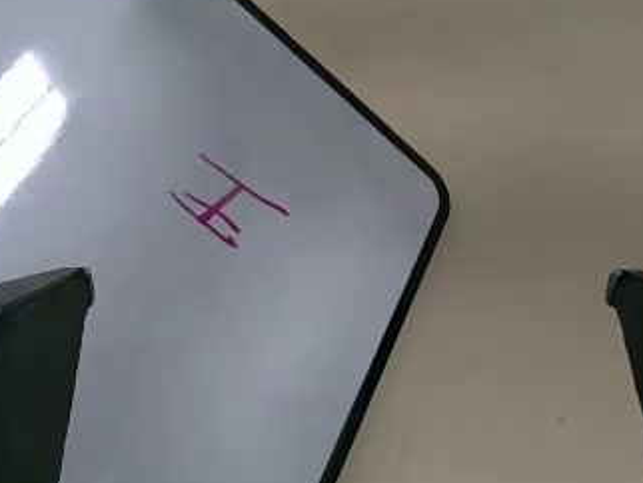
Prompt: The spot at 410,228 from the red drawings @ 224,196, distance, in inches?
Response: Approx. 2.8 in.

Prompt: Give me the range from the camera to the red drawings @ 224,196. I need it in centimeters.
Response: Approx. 23.2 cm.

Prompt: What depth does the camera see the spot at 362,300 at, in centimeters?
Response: Approx. 24.8 cm.

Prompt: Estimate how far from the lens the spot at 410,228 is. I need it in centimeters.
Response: Approx. 27.1 cm.

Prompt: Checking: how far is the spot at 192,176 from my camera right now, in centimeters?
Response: Approx. 22.8 cm.

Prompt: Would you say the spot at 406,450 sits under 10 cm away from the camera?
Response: No.

